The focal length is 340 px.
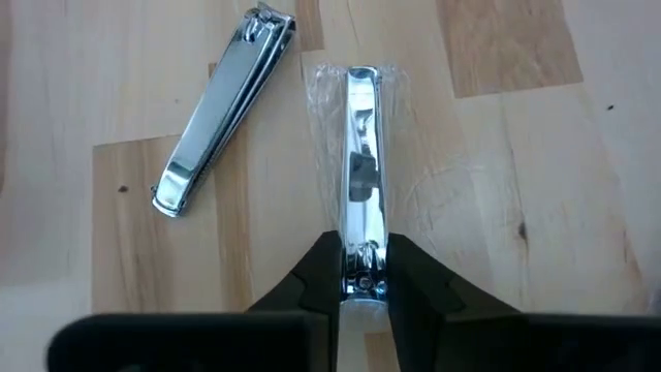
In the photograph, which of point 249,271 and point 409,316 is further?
point 249,271

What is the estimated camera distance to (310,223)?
0.107 m

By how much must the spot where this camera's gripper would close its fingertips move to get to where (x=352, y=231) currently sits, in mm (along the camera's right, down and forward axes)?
(-4, -6, -12)

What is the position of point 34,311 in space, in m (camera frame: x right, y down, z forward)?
(-0.093, 0.039, 0.105)

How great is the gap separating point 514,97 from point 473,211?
41 millimetres

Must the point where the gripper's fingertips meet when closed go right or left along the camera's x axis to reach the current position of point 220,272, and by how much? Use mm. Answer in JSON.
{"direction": "left", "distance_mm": 45}

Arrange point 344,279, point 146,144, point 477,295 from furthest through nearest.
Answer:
1. point 146,144
2. point 344,279
3. point 477,295

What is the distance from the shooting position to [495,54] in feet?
0.373

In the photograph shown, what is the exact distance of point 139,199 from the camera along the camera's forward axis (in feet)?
0.360

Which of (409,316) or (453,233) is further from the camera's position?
(453,233)

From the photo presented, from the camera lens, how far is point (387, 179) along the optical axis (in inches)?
4.25

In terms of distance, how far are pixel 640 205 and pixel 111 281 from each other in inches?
6.62

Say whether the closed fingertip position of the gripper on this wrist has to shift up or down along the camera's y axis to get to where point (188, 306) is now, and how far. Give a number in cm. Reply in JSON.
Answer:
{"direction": "down", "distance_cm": 1.8}

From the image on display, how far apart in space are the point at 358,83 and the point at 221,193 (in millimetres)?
57

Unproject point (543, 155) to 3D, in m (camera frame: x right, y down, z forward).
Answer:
(0.068, -0.010, 0.108)

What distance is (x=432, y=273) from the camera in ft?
0.248

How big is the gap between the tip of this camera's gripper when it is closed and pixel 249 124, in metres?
0.055

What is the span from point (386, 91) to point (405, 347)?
0.255 feet

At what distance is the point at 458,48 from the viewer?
0.376ft

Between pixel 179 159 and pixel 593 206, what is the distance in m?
0.131

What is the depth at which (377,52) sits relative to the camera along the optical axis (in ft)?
0.378

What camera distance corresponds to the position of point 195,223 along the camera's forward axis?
0.354ft

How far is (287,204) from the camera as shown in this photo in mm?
108

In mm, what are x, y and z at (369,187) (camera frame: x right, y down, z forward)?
(11, 0, 100)

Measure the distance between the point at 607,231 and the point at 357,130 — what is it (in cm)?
8.4

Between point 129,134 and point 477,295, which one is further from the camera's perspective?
point 129,134

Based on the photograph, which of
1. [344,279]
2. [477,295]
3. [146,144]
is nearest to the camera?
[477,295]
